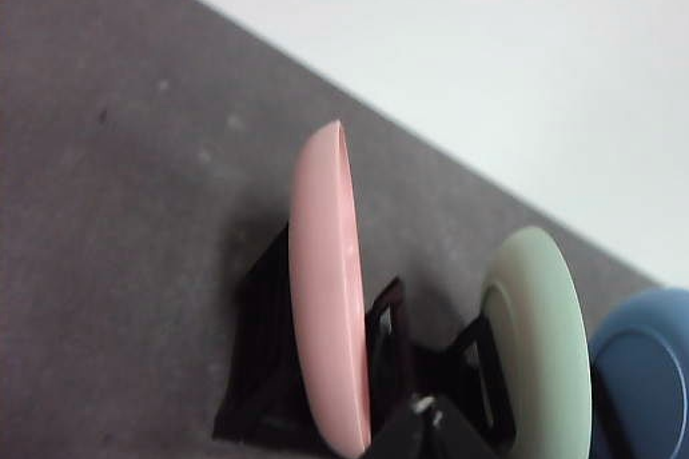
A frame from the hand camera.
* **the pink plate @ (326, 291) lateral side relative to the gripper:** left
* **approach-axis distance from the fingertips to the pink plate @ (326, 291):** 5 inches
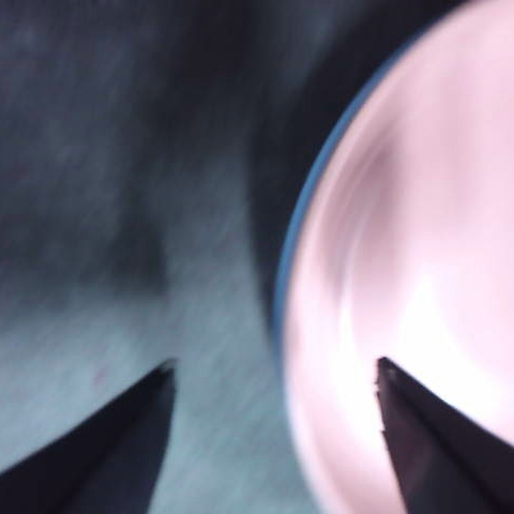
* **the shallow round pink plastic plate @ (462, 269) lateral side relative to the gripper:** right
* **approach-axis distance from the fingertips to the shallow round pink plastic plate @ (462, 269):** 2 inches
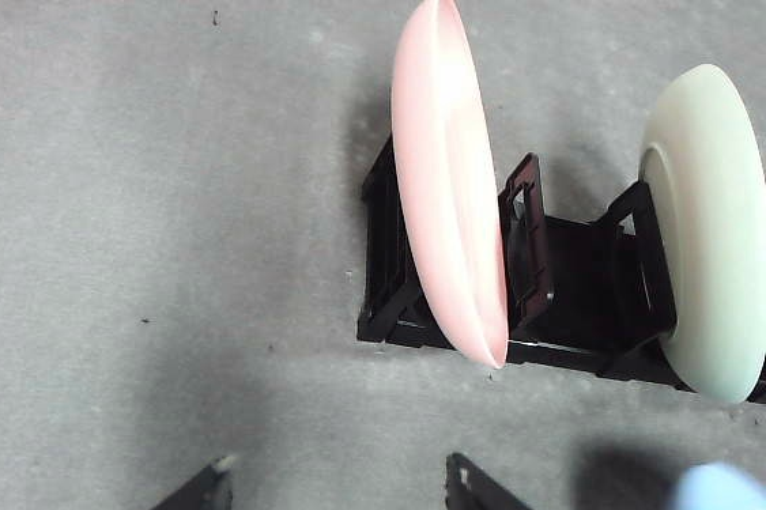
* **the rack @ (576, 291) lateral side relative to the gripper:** right
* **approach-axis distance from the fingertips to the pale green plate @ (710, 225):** 7 inches
